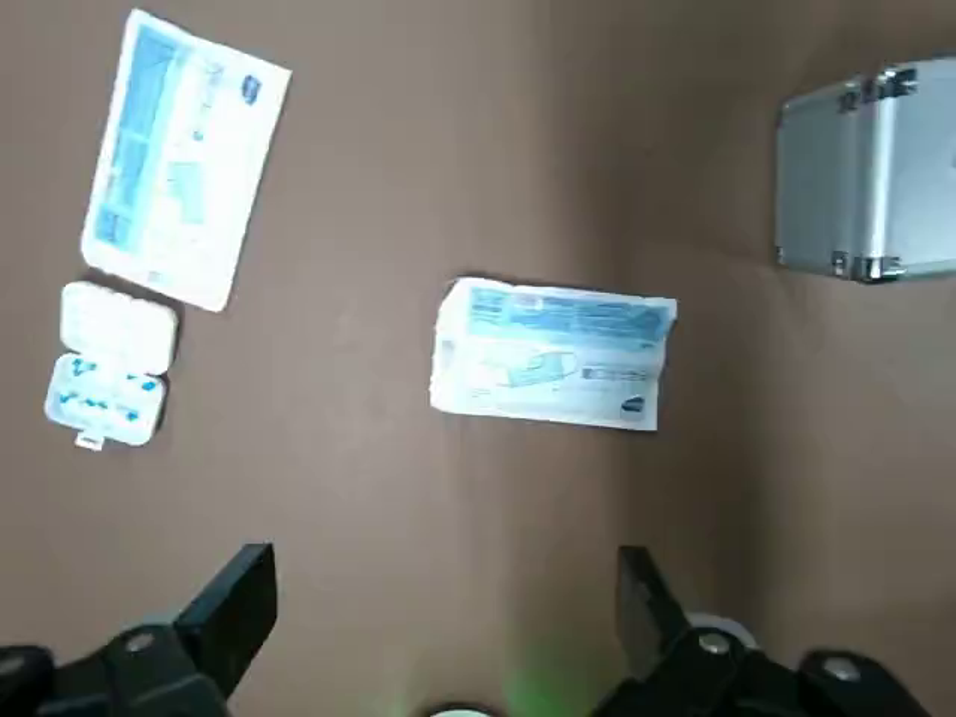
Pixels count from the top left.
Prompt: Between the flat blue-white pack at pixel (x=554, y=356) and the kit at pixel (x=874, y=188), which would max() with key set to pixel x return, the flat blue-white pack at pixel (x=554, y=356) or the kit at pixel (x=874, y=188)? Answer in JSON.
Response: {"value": "the kit"}

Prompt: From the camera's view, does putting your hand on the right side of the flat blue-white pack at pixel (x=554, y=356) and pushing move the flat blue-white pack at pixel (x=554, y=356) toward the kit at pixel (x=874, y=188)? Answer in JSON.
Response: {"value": "no"}

